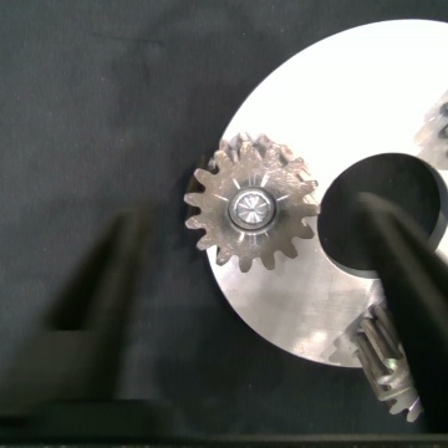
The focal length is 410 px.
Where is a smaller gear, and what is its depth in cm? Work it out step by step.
Position in the image: (254, 203)
Opposite edges: (215, 246), (296, 158)
Apparent size = √((296 − 215)² + (246 − 158)²) = 120 px
Physical size ≈ 3.9 cm
Distance from the camera = focal length × physical size ÷ apparent size = 410 × 3.9 ÷ 120 = 13.3 cm
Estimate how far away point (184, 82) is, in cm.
14.5
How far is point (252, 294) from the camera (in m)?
0.165
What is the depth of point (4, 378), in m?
0.070
